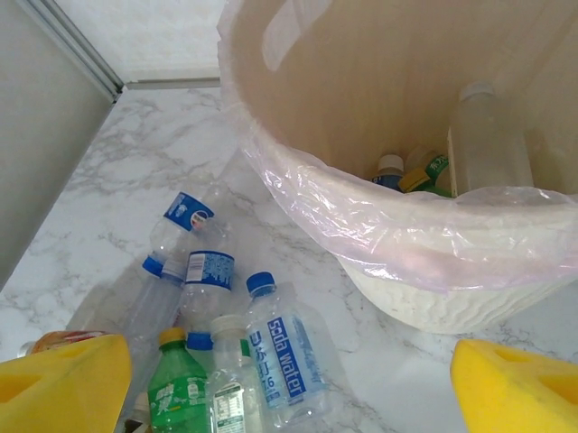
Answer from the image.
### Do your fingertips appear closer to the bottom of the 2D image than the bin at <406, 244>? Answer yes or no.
Yes.

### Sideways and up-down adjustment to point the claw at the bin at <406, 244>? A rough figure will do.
4 cm right, then 1 cm up.

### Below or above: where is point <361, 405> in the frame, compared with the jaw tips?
Below.

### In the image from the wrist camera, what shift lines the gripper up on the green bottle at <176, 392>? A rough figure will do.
12 cm left, then 24 cm down.

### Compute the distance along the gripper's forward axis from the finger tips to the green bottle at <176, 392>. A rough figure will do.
Approximately 18 cm.

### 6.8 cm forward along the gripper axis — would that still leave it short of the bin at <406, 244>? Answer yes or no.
No.

